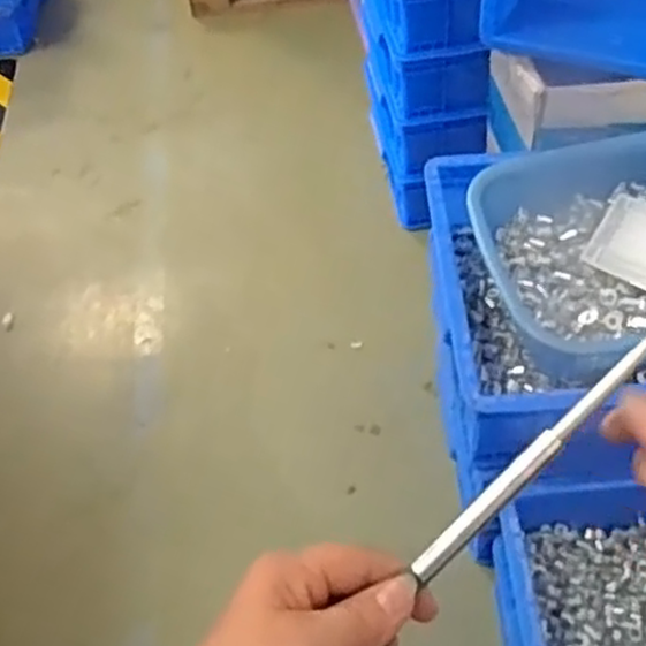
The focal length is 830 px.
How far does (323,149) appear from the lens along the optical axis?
4.407 ft

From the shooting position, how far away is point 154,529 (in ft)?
3.174

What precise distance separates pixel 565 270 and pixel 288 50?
877 mm

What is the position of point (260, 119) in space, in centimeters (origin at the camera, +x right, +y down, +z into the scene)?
(-10.8, -35.4, 140.3)

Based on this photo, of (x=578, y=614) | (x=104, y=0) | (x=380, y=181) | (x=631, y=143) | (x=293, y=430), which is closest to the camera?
(x=578, y=614)

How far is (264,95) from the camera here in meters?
1.434

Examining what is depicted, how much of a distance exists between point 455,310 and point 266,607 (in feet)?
1.386

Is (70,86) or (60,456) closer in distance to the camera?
(60,456)

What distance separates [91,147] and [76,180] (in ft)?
0.258

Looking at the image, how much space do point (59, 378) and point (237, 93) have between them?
60.7cm

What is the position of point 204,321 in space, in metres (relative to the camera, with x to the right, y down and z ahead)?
(-0.165, -0.006, 1.180)

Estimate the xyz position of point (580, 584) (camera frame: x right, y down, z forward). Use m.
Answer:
(0.235, 0.233, 0.784)

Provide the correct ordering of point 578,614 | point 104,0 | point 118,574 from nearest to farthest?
point 578,614 → point 118,574 → point 104,0

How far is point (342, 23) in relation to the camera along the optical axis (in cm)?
151.4

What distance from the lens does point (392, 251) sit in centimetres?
122.4

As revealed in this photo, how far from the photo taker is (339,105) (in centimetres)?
138.6

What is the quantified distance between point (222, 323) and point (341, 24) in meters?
0.680

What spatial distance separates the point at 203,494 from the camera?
991 mm

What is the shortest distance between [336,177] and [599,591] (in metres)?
0.744

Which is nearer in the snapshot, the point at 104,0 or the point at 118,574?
the point at 118,574

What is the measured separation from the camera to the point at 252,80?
1.458 m

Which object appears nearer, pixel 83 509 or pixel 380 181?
pixel 83 509

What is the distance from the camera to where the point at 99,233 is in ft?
4.260
